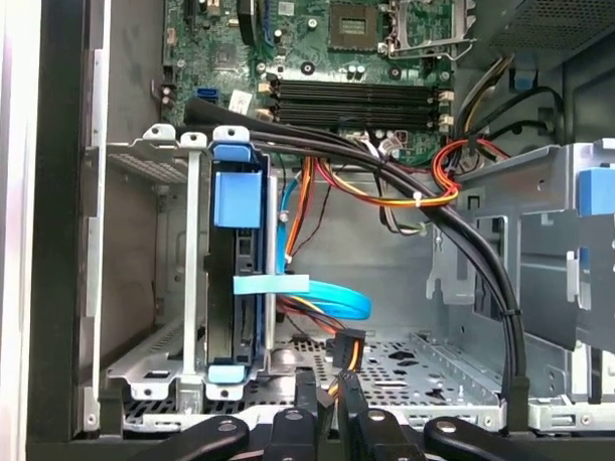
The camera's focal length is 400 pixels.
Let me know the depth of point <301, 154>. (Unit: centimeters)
26.7
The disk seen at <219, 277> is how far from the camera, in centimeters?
19.3
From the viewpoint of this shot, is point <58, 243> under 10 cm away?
No.
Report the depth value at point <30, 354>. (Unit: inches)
6.6
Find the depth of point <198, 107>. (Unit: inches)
10.5
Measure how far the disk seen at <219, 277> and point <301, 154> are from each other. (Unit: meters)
0.111
